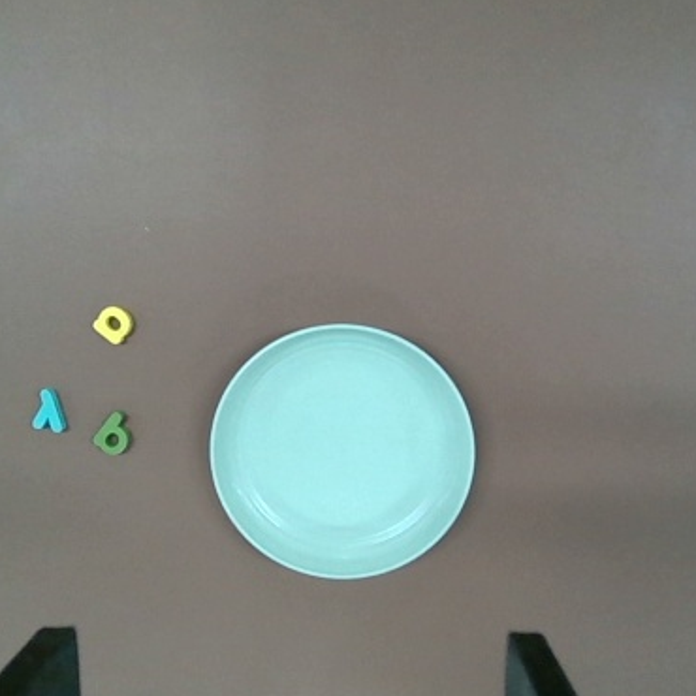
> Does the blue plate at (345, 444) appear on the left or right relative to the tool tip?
right
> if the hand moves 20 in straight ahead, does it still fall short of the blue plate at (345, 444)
no
